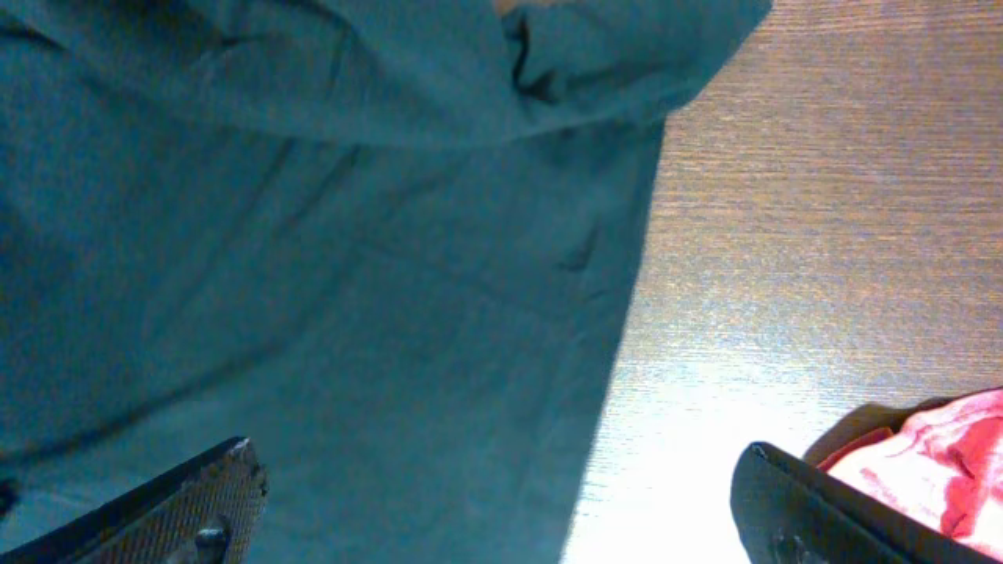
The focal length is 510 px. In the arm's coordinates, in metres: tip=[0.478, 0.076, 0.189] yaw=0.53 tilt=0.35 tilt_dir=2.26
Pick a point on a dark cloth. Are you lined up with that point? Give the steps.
Dark cloth: pixel (325, 182)
Where the gripper would land: (518, 312)
Gap right in the image ≈ -0.111 m
Gap up in the image ≈ 0.073 m
Image right, in the arm's axes = (cos(yaw), sin(yaw)) = (cos(0.53), sin(0.53)) = (0.863, 0.506)
Image up, in the arm's axes = (-sin(yaw), cos(yaw)) = (-0.506, 0.863)
Move = gap right · image right + gap up · image up = -0.111 · (0.863, 0.506) + 0.073 · (-0.506, 0.863) = (-0.133, 0.007) m
Target = tip + move = (0.478, 0.076) + (-0.133, 0.007) = (0.345, 0.083) m
Distance to move = √((-0.133)² + 0.007²) = 0.133 m
Lined up (within 0.02 m)? 0.133 ≥ 0.02, so no
